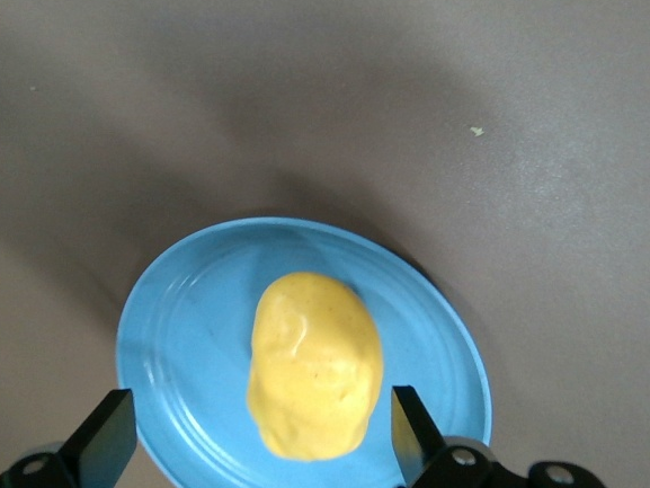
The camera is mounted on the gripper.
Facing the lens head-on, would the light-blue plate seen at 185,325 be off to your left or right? right
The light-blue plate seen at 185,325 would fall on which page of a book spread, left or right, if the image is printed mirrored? right
